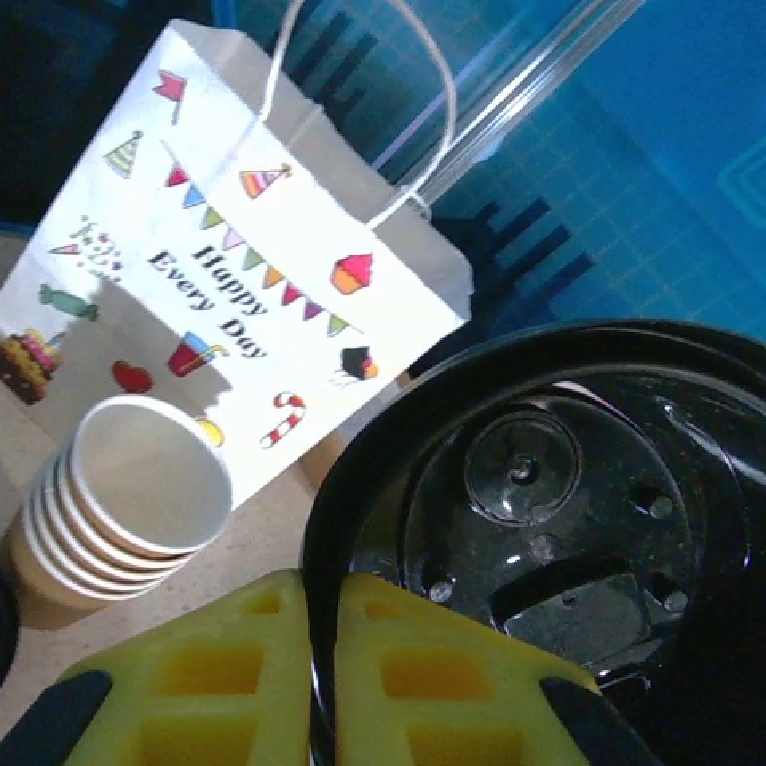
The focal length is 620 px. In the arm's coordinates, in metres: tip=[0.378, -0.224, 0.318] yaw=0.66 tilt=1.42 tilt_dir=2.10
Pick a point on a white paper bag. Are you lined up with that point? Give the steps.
White paper bag: at (221, 289)
Going straight down, the gripper lands at: (322, 610)
Gap right in the image ~ 0.017 m (as if seen from straight overhead; perspective puts the point's pixel left of the landing spot)
Gap up in the image ~ 0.260 m
Image right, in the arm's axes = (cos(yaw), sin(yaw)) = (cos(0.66), sin(0.66)) = (0.790, 0.613)
Image up, in the arm's axes = (-sin(yaw), cos(yaw)) = (-0.613, 0.790)
Move = gap right * image right + gap up * image up = 0.017 * (0.790, 0.613) + 0.260 * (-0.613, 0.790) = (-0.146, 0.216) m
Target = tip + move = (0.378, -0.224) + (-0.146, 0.216) = (0.232, -0.008) m
Length of the move = sqrt((-0.146)**2 + 0.216**2) = 0.261 m
Lined up (within 0.02 m)? 0.261 >= 0.02, so no
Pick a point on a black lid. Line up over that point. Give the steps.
Black lid: at (572, 509)
Going straight down, the gripper lands at: (322, 610)
Gap right in the image ~ 0.023 m
Gap up in the image ~ 0.012 m
Image right, in the arm's axes = (cos(yaw), sin(yaw)) = (cos(0.66), sin(0.66)) = (0.790, 0.613)
Image up, in the arm's axes = (-sin(yaw), cos(yaw)) = (-0.613, 0.790)
Move = gap right * image right + gap up * image up = 0.023 * (0.790, 0.613) + 0.012 * (-0.613, 0.790) = (0.011, 0.024) m
Target = tip + move = (0.378, -0.224) + (0.011, 0.024) = (0.389, -0.200) m
Length of the move = sqrt(0.011**2 + 0.024**2) = 0.026 m
Lined up already (within 0.02 m)? 0.026 >= 0.02, so no
